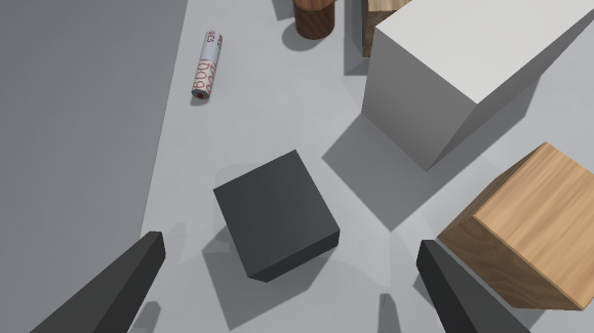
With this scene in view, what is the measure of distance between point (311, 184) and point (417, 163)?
0.066m

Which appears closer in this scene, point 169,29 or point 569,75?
point 569,75

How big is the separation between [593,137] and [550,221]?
86mm

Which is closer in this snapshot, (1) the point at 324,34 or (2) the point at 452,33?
(2) the point at 452,33

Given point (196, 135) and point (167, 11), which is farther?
point (167, 11)

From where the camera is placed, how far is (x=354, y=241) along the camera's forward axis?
0.148m

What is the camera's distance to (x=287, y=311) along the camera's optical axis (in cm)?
13.9

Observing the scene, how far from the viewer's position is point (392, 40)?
116mm

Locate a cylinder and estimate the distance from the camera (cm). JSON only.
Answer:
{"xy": [314, 9], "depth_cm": 17.6}

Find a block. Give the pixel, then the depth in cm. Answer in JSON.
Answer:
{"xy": [277, 217], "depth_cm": 11.8}

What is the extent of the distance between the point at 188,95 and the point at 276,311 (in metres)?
0.130

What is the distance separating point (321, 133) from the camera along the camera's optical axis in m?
0.171

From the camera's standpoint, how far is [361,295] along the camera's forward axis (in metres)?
0.139

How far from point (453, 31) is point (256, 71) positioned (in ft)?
0.366

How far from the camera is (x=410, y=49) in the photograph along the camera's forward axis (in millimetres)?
113

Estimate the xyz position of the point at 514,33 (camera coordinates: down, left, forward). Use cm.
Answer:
(-4.6, -7.6, 11.2)

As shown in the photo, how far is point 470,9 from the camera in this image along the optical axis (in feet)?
0.387

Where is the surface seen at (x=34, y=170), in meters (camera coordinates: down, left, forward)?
(0.013, 0.809, 0.969)

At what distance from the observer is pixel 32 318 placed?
0.799 metres

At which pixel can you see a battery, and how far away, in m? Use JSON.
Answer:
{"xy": [207, 65], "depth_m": 0.184}
